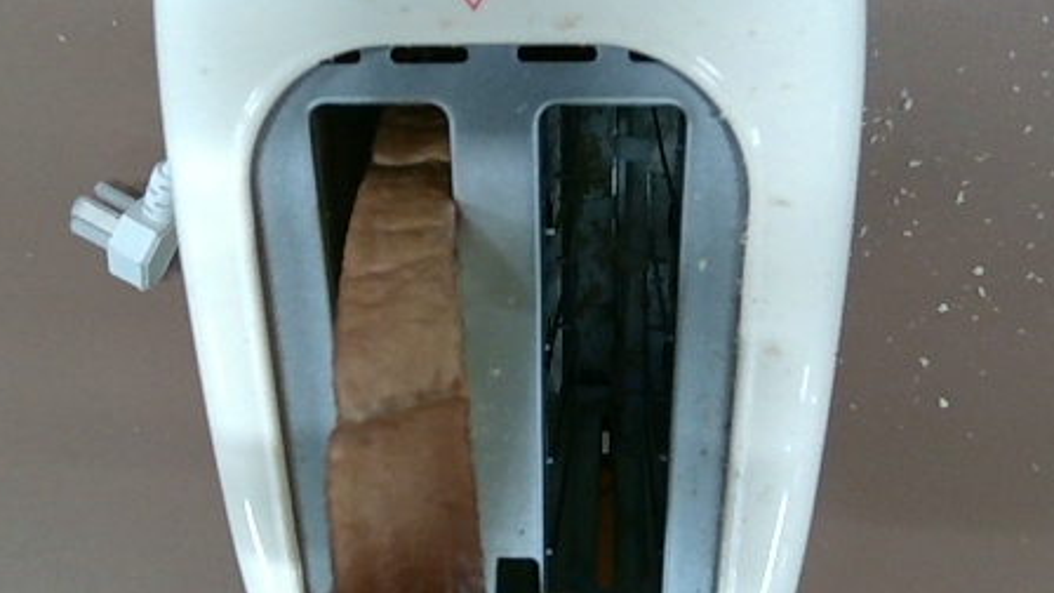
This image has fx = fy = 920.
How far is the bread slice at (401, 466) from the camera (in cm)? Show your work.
True size ≈ 1.9 cm
Edges: (327, 472), (473, 462)
Apparent size = √((473 − 327)² + (472 − 462)²) = 146 px
Depth = focal length × true size ÷ apparent size = 920 × 1.9 ÷ 146 = 12.0 cm
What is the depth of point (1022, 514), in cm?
35.8
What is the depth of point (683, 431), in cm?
17.8
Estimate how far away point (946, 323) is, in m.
0.332
